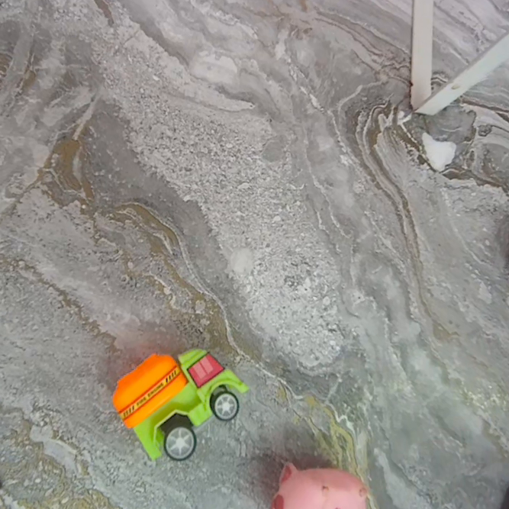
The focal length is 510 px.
**If the orange truck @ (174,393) were pushed sideways toward the image's middle, would it go right or left?
a. left
b. right**
b.

**On which side should I place a label so it sits over the orange truck, right or left?
a. right
b. left**
b.

